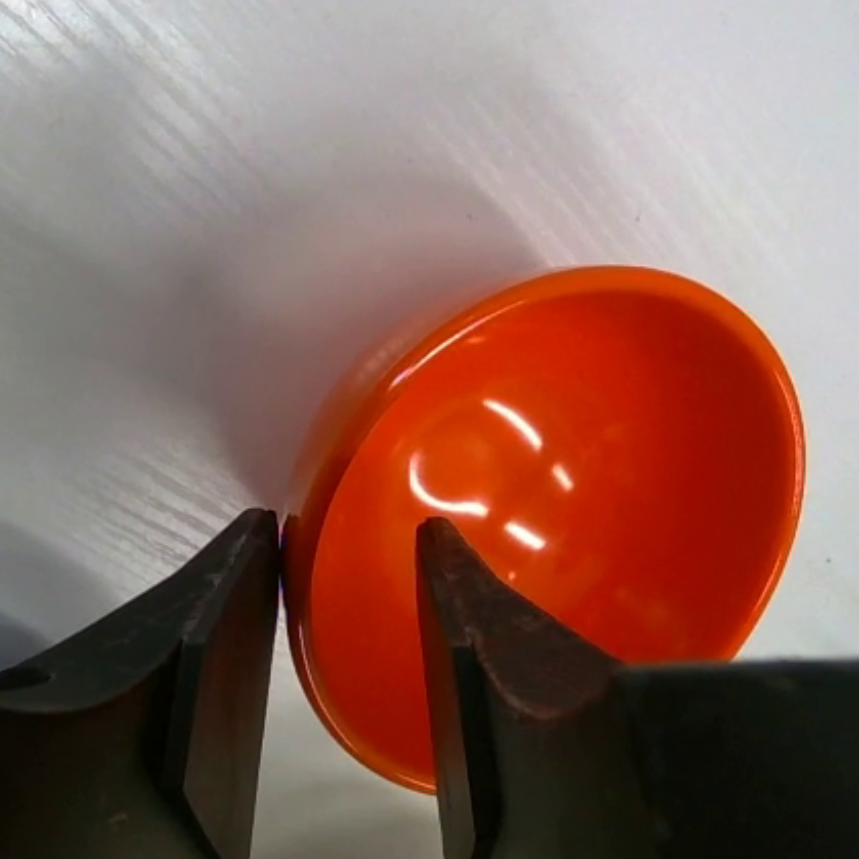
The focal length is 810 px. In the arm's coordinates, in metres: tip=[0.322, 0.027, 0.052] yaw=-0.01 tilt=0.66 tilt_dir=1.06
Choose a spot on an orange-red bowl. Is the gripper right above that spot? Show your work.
Orange-red bowl: at (597, 419)
Where the gripper would land: (294, 456)
Gap right in the picture ≈ 0.065 m
Gap up in the picture ≈ 0.009 m
Picture right, in the arm's axes = (cos(yaw), sin(yaw)) = (cos(-0.01), sin(-0.01)) = (1.000, -0.010)
Picture up, in the arm's axes = (-sin(yaw), cos(yaw)) = (0.010, 1.000)
Move = gap right * picture right + gap up * picture up = 0.065 * (1.000, -0.010) + 0.009 * (0.010, 1.000) = (0.065, 0.008) m
Goal = tip + move = (0.322, 0.027) + (0.065, 0.008) = (0.387, 0.035) m
Distance to move = sqrt(0.065^2 + 0.008^2) = 0.065 m
Lined up (within 0.02 m)? 0.065 >= 0.02, so no
